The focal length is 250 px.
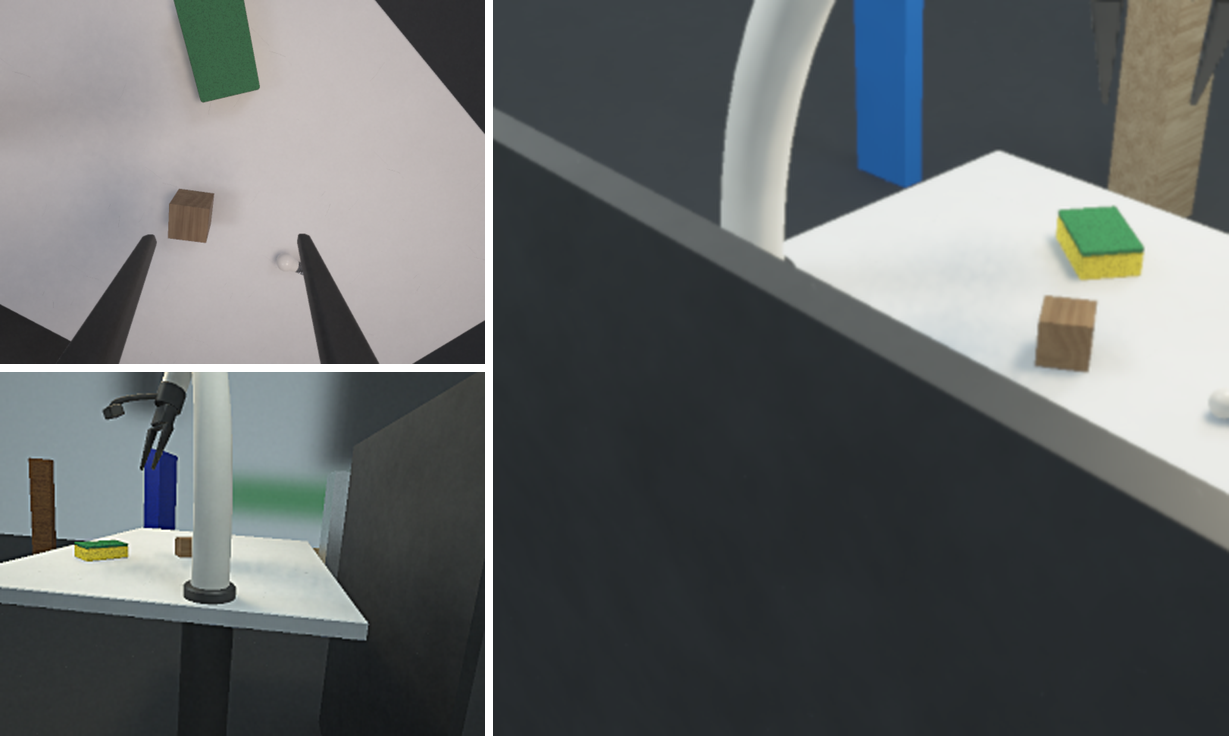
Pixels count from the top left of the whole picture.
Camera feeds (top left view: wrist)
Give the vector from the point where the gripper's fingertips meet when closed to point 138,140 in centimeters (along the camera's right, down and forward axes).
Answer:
(-12.8, -8.3, 20.2)

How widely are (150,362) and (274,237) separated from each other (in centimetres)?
35.7

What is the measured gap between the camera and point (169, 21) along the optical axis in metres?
0.284

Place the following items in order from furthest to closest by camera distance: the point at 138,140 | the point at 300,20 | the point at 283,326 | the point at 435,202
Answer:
the point at 283,326, the point at 435,202, the point at 138,140, the point at 300,20

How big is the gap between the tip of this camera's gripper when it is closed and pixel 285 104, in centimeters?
23.0

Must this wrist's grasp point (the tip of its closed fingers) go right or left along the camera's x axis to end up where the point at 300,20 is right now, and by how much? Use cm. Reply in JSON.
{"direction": "right", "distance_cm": 7.3}

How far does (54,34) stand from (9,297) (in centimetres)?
43.1

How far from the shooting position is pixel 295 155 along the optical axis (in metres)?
0.337

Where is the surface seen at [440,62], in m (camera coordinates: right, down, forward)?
(0.810, -0.488, 1.038)

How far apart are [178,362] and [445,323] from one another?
48.8cm

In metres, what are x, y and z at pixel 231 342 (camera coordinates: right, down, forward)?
(-0.019, 0.293, 0.463)

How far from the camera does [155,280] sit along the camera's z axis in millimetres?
414

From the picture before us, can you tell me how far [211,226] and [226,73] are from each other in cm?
21.4

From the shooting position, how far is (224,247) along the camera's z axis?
390 mm

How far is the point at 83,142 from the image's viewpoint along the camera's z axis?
1.096 ft

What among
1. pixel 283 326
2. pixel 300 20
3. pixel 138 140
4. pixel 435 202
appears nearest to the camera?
pixel 300 20

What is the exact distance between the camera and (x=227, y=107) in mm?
316

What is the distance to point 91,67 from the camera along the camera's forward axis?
0.990ft

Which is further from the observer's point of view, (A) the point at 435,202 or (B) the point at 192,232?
(A) the point at 435,202

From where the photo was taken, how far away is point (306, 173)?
34.6 centimetres

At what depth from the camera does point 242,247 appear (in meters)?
0.390

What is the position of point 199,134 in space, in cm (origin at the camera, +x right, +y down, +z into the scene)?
(-5.5, -6.1, 32.9)

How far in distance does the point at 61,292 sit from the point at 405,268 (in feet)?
1.846

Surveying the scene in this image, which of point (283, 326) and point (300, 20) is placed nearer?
point (300, 20)

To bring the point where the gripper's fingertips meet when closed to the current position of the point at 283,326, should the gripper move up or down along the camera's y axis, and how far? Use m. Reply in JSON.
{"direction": "down", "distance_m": 0.226}

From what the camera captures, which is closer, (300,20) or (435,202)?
(300,20)

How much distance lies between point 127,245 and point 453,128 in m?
0.480
